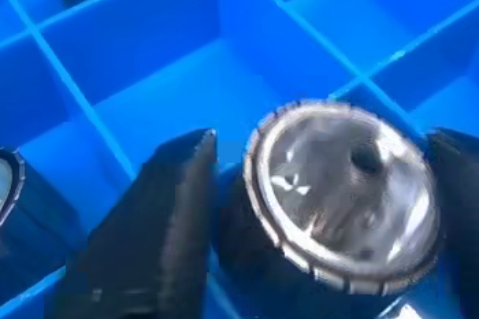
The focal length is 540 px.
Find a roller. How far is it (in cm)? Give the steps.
Position in the image: (338, 200)
Edges: (238, 289), (409, 141)
Size in the image = √((409 - 238)² + (289 - 141)²) = 226 px
Actual size ≈ 4.2 cm
Depth = focal length × actual size / size in the image = 540 × 4.2 / 226 = 10.0 cm
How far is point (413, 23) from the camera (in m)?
0.174
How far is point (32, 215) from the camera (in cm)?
11.1
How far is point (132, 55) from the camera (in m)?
0.153
